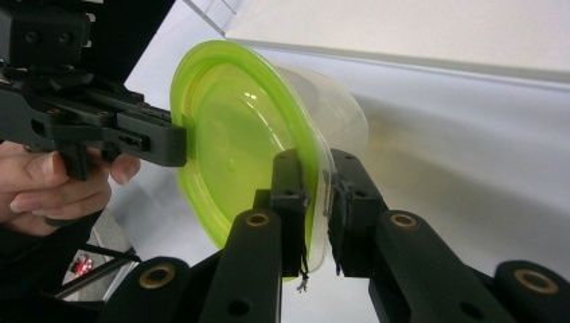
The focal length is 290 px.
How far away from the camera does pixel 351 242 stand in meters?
0.078

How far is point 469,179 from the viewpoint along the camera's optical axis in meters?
0.159

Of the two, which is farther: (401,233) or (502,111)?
(502,111)

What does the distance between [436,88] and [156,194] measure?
286 mm

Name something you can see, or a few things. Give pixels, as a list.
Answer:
- clear tub [336,127]

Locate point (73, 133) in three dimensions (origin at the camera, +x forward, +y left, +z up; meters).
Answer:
(0.170, 0.123, 0.017)

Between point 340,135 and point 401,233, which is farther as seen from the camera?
point 340,135

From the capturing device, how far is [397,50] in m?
0.197

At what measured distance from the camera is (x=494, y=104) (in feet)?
0.543

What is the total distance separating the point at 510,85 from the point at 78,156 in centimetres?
26.7

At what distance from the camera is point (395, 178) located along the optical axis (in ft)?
0.596

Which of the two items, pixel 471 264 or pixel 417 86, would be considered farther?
pixel 417 86

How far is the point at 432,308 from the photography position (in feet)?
0.154

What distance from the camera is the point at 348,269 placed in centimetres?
8.0

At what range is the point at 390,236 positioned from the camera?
6.6 cm

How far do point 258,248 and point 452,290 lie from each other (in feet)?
0.122

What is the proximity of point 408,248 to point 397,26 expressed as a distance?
7.48 inches

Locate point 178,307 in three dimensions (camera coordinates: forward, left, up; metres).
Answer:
(0.050, 0.018, -0.025)
